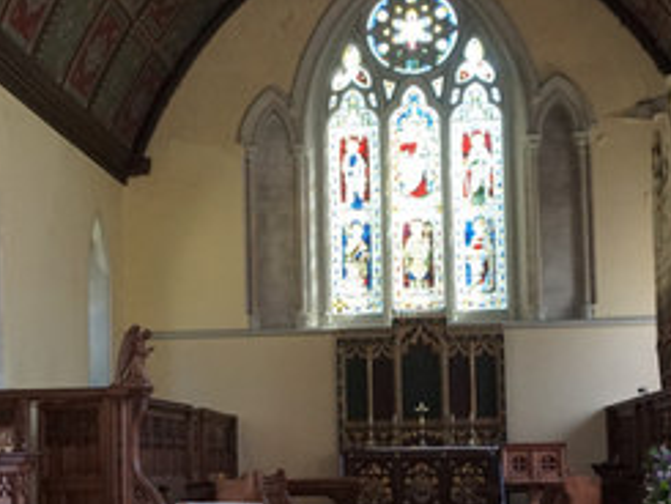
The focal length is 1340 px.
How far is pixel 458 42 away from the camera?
60.7ft

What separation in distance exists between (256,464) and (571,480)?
24.5 ft

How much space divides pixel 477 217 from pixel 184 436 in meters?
5.72

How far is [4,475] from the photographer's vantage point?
1019cm

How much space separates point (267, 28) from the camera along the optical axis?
18.4m

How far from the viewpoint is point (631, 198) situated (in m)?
17.7

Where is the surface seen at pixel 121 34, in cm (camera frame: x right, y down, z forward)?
(-253, -256, 1607)

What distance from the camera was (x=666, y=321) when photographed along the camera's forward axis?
41.7 feet

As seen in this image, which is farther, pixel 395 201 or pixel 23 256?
pixel 395 201

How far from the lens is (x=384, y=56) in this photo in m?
18.6

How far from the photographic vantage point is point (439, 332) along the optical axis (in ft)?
56.7

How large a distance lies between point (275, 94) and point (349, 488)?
560 centimetres

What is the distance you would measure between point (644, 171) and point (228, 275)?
566 centimetres

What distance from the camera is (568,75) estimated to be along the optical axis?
1795cm

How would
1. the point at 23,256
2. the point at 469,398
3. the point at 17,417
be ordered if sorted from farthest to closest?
the point at 469,398, the point at 23,256, the point at 17,417

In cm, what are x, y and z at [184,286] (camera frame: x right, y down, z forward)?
(-205, 47, 1823)

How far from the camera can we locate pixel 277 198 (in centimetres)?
1837

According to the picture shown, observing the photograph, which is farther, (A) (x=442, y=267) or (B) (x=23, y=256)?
(A) (x=442, y=267)

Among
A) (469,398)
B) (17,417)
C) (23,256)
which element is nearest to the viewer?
(17,417)

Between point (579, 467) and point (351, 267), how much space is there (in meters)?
4.06

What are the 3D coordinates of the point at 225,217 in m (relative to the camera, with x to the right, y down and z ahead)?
(-1.49, -0.45, 18.29)

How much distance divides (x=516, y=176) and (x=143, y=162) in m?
5.03
